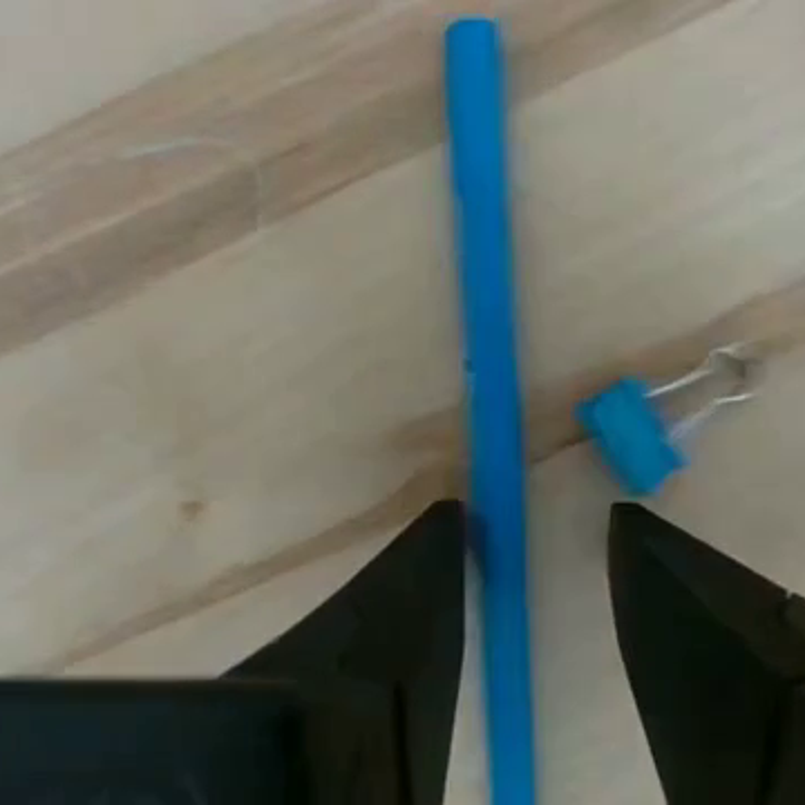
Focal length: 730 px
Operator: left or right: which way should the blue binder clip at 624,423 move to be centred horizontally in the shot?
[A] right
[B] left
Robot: B
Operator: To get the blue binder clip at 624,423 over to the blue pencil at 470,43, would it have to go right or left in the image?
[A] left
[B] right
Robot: A
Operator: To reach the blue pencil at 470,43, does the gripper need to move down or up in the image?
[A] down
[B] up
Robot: B
